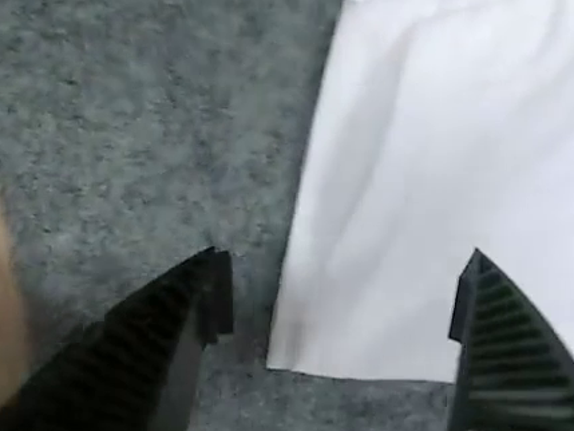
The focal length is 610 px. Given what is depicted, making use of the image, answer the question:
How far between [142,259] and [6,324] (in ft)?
0.133

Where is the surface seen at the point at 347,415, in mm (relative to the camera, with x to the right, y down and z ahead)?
(19, 62, 193)

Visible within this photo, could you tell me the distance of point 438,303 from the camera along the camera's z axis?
0.178m

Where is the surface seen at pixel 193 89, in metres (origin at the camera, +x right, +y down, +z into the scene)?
(-0.022, -0.029, 0.139)

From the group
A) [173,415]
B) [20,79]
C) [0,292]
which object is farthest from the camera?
[0,292]

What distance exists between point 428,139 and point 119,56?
0.254 feet

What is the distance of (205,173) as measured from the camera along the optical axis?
5.87 inches

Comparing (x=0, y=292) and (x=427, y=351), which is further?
(x=427, y=351)

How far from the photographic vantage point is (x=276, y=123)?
0.479 ft

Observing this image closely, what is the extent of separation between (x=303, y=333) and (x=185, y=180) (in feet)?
0.192

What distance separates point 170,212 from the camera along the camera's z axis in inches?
6.01

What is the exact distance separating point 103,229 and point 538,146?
0.373 ft

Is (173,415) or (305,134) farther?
(305,134)

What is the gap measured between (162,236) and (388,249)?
61 mm

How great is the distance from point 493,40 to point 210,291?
8.8 cm

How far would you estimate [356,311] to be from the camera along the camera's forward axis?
0.575ft

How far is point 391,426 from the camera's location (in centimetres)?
19.8

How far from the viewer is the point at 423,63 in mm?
144

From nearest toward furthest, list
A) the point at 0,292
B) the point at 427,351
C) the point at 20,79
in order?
the point at 20,79
the point at 0,292
the point at 427,351

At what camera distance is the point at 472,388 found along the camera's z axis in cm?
9.0

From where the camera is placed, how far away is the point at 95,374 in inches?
3.75

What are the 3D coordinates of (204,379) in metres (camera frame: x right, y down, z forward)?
(-0.024, 0.047, 0.178)
